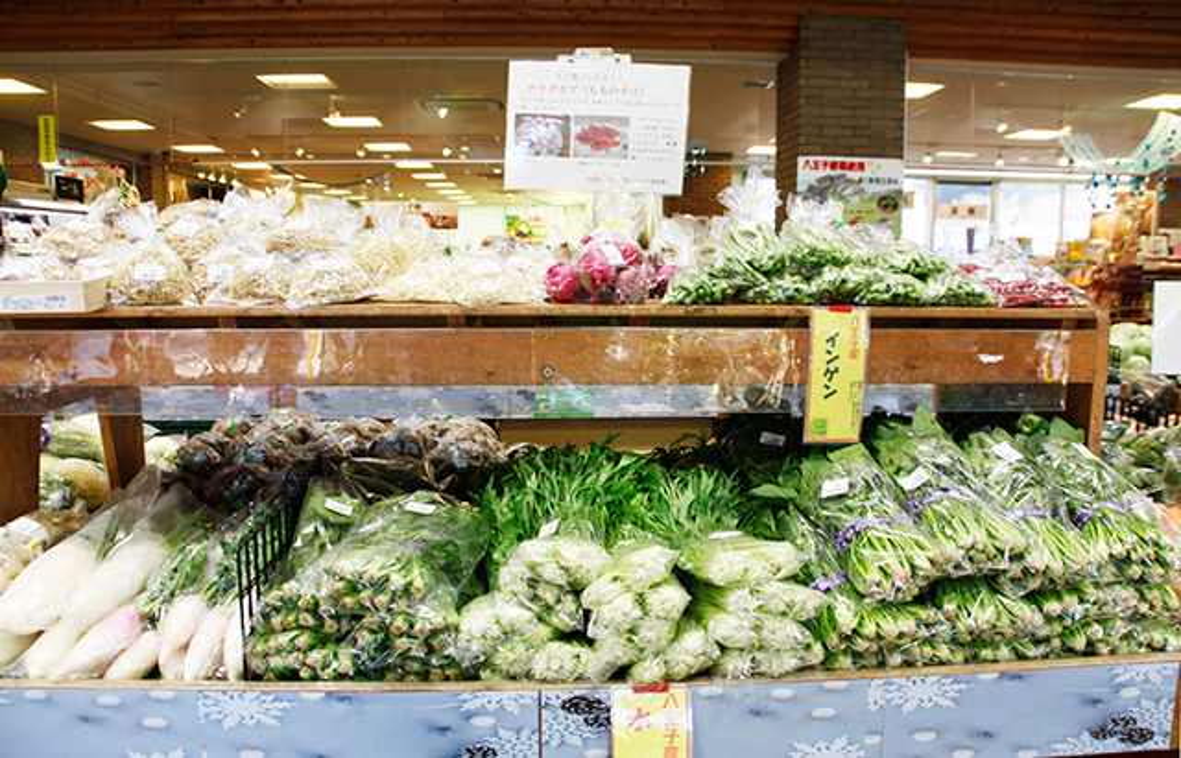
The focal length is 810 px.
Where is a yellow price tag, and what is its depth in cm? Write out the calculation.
Pixel: (836, 375)
Edges: (831, 441), (842, 307)
Apparent size = sqrt((842 - 831)^2 + (441 - 307)^2) = 134 px
Physical size: about 20.8 cm
Distance from the camera = focal length * physical size / apparent size = 810 * 20.8 / 134 = 125.7 cm
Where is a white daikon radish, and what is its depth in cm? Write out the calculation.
Pixel: (117, 578)
Edges: (71, 620), (163, 537)
Apparent size = sqrt((163 - 71)^2 + (620 - 537)^2) = 124 px
Physical size: about 20.7 cm
Distance from the camera = focal length * physical size / apparent size = 810 * 20.7 / 124 = 135.2 cm
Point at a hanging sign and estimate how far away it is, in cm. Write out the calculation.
Pixel: (596, 126)
Edges: (508, 126), (687, 124)
Apparent size = sqrt((687 - 508)^2 + (126 - 124)^2) = 179 px
Physical size: about 31.4 cm
Distance from the camera = focal length * physical size / apparent size = 810 * 31.4 / 179 = 142.1 cm
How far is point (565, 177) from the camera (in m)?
1.436
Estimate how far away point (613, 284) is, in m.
1.253
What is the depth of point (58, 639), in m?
1.247
